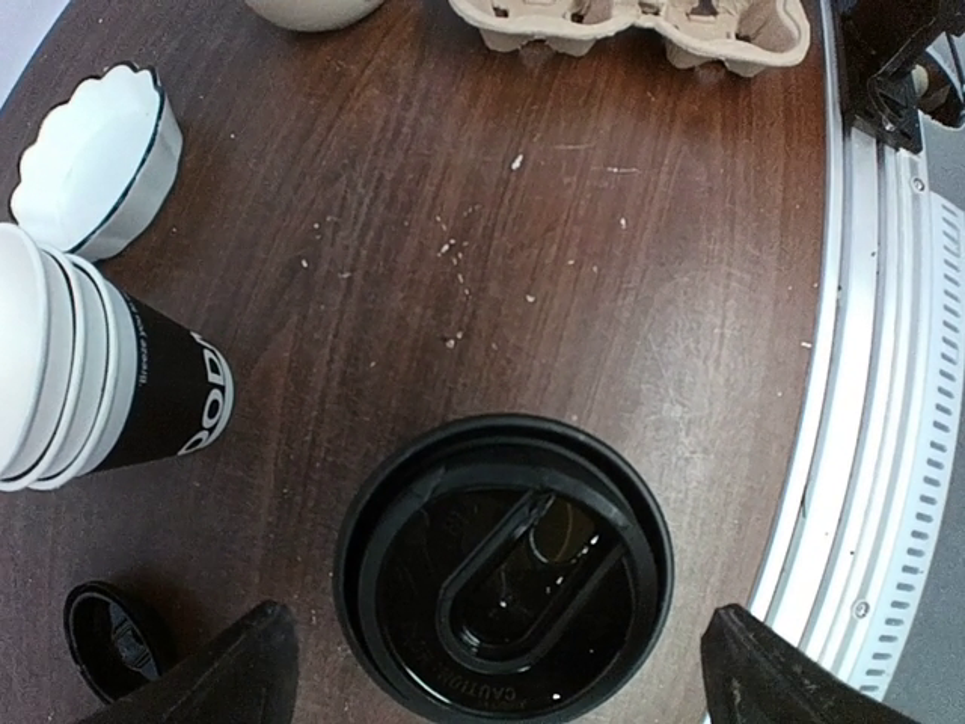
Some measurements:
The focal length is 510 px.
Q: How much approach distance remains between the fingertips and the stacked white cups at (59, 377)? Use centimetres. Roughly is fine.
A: Roughly 4 cm ahead of the tips.
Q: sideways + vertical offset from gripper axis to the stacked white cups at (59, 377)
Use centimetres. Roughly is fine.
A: Shift 13 cm left and 4 cm up.
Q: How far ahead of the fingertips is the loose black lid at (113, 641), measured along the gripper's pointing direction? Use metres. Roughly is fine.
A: Still 0.07 m.
